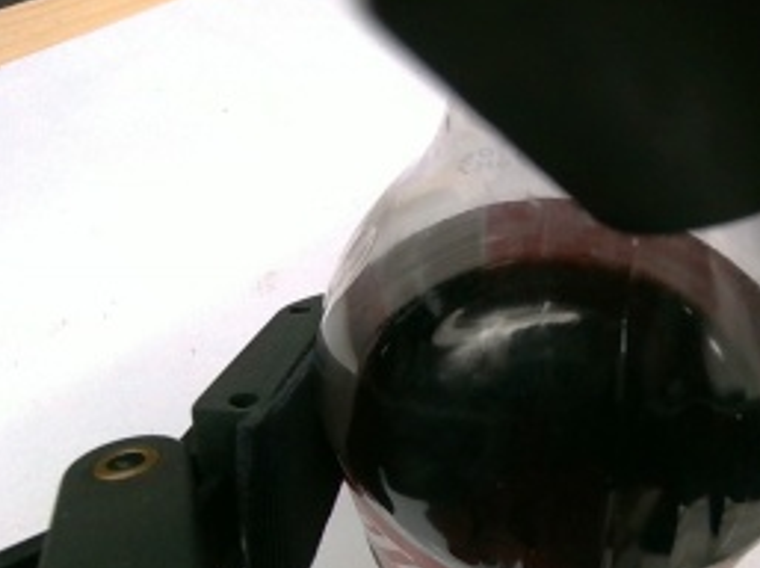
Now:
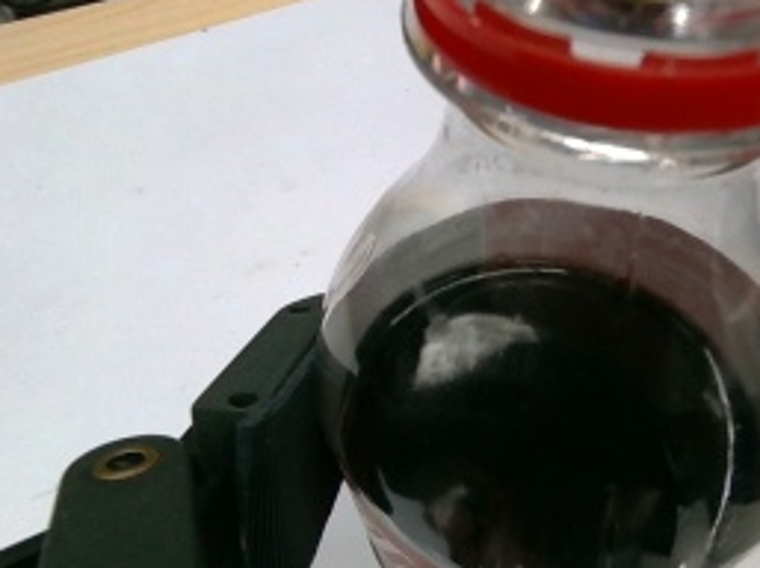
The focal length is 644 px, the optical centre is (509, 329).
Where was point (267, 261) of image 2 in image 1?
[72, 316]
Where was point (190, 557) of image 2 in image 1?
on the gripper
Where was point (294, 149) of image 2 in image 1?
[101, 189]
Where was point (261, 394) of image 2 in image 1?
on the gripper
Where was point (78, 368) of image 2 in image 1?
out of view
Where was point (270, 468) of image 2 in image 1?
on the gripper
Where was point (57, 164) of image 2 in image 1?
out of view
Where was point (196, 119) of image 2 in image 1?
out of view
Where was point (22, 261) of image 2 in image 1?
out of view
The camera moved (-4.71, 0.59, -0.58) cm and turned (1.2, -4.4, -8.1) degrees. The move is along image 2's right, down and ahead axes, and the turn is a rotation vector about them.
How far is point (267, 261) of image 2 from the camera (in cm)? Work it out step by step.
Same point in image 1: (72, 316)
Lens distortion: small
Corrected for the turn = (72, 316) rotated by (-1.2, 4.4, 8.1) degrees = (146, 275)
Parallax in x = 146 - 267 = -121 px
Pixels from centre = 146 - 509 = -363 px
Depth = (focal length · move right - pixels from centre · move ahead) / parallax = (644 · (-4.71) - (-363) · (-0.58)) / (-121) = (-3033.24 - 210.54) / (-121) = -3243.78 / (-121) = 26.8 cm
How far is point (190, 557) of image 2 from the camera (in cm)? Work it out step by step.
Same point in image 1: it moves with the camera, so can't triangulate
Depth by eye ≈ 5.6 cm
